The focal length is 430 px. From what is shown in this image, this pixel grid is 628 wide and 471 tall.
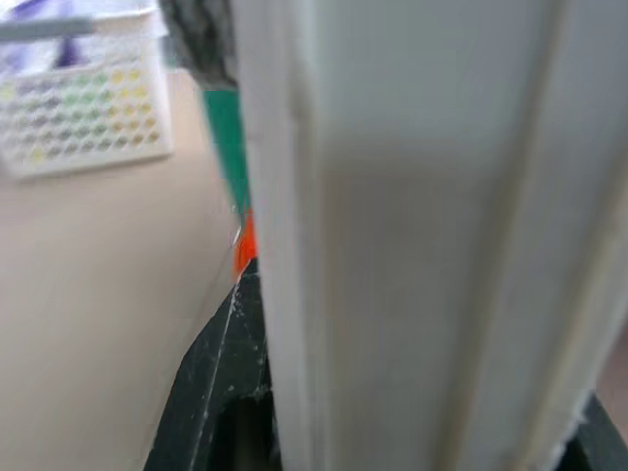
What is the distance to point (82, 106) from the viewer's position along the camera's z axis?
379mm

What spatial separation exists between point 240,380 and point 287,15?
0.048 metres

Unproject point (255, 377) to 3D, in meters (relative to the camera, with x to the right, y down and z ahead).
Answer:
(-0.008, 0.020, 0.062)

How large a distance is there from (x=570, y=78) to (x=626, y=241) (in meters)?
0.023

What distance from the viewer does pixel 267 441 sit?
0.206 ft

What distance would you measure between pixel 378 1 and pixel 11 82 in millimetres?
418

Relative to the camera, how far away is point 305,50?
48 millimetres

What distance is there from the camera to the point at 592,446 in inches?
2.42

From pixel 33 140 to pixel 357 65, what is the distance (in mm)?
435

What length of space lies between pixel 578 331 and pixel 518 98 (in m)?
0.035

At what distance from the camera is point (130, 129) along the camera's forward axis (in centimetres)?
40.0

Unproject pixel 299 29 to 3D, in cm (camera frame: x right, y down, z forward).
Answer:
(-0.2, -2.3, 4.7)

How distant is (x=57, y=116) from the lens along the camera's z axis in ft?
1.247

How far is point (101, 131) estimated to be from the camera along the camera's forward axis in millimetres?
396

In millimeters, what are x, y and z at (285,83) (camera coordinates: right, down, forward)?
(-3, -18, 50)

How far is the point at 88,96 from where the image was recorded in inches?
14.73

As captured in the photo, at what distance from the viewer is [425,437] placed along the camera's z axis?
61mm

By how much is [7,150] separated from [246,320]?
430mm
